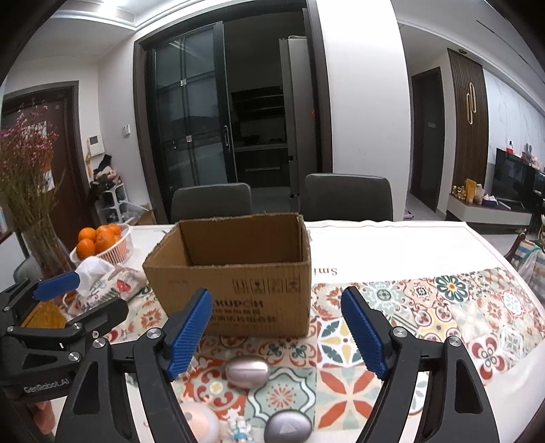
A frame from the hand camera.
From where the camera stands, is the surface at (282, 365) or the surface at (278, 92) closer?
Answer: Should be the surface at (282, 365).
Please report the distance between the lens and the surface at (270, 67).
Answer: Close to 243.5 centimetres.
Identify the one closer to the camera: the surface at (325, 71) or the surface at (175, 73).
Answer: The surface at (325, 71) is the nearer one.
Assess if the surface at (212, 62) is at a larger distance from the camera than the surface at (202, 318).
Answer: Yep
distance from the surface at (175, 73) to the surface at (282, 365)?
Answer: Best guess: 194.4 centimetres.
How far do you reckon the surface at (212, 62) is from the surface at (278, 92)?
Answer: That's roughly 188.6 centimetres.
